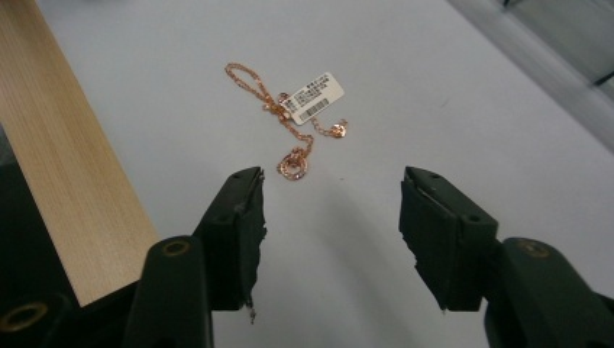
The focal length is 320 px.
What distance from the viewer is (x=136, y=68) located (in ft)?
0.56

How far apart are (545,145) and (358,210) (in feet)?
0.32

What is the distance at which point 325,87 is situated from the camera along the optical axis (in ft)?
0.53

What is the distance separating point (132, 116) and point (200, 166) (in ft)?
0.15

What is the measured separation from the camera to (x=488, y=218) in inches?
2.76

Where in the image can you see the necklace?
[278,109]

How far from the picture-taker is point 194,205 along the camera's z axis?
0.492 ft

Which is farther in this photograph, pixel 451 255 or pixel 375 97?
pixel 375 97

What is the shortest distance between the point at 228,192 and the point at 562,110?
0.558 ft

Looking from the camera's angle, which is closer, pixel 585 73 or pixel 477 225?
pixel 477 225

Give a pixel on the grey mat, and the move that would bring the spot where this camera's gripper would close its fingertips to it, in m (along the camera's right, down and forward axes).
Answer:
(436, 87), offset (0.058, -0.051, 0.050)

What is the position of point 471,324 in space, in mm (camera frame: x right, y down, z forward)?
(71, 64, 134)

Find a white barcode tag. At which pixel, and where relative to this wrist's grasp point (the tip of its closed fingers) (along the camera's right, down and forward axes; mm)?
(314,97), offset (-4, -45, 48)

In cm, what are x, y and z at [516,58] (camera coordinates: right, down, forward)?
(11.1, -6.1, 16.5)

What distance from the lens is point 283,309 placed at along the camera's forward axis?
0.450 ft

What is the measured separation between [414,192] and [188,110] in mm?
124

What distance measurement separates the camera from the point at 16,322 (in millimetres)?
51

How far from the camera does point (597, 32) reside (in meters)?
0.17

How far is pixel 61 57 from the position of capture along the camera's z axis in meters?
0.20

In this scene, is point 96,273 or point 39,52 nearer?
point 96,273
